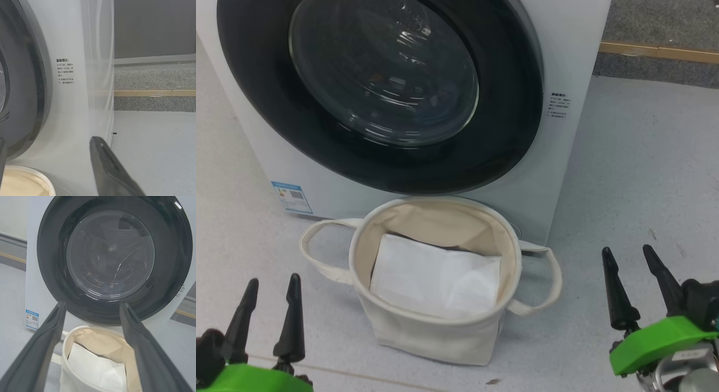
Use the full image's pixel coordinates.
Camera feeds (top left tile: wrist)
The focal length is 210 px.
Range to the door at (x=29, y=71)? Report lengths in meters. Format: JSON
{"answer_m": 0.348}
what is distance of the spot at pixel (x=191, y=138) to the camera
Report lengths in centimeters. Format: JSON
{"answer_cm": 94.0}
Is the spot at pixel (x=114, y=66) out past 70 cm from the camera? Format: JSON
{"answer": true}
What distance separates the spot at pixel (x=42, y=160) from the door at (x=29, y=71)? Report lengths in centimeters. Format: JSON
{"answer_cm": 25.9}
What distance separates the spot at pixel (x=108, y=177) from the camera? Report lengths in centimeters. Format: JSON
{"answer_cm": 8.4}
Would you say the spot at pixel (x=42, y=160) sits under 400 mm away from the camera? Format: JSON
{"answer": false}
